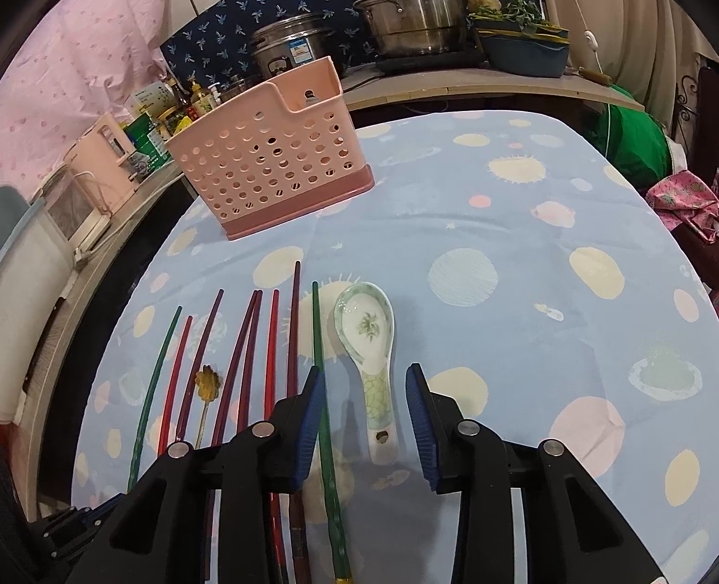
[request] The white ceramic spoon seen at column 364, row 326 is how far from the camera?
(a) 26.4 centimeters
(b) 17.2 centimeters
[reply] b
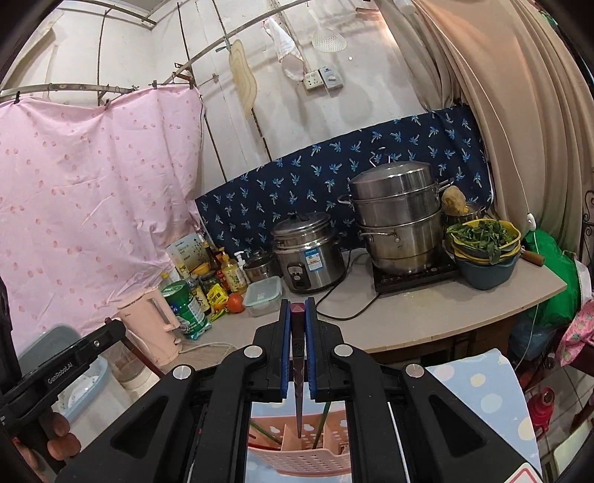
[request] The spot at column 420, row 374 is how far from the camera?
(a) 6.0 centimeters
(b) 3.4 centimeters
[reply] a
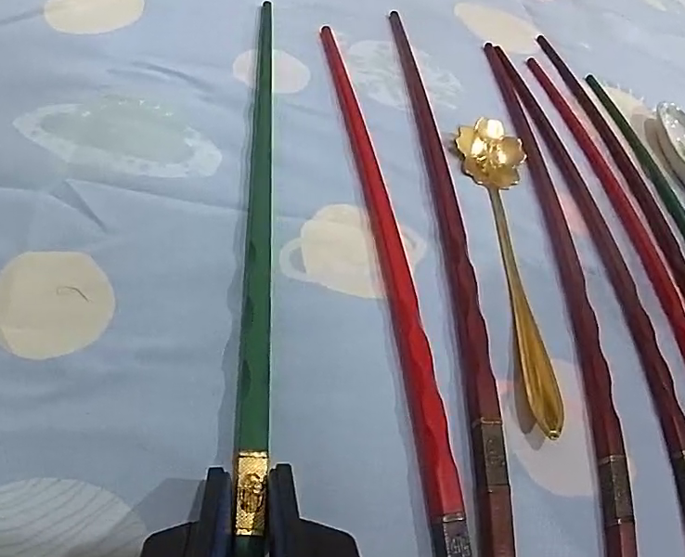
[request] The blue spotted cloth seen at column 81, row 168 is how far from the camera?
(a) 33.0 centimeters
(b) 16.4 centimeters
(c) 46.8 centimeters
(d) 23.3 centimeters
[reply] b
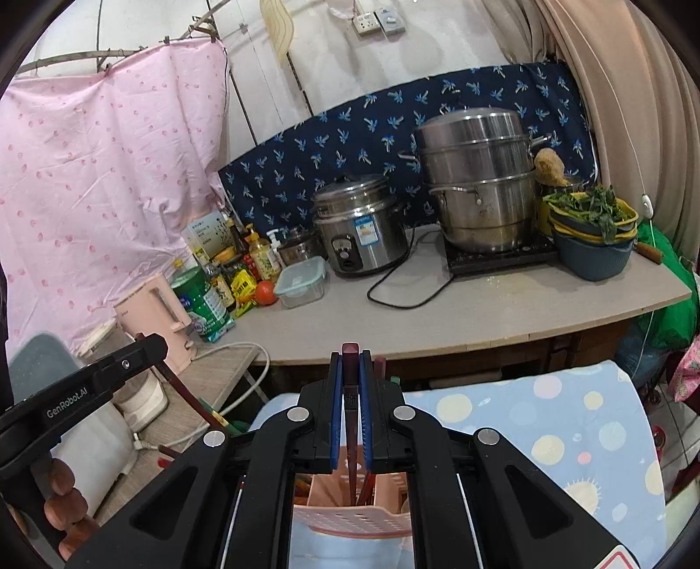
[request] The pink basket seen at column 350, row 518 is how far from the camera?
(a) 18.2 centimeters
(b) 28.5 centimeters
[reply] a
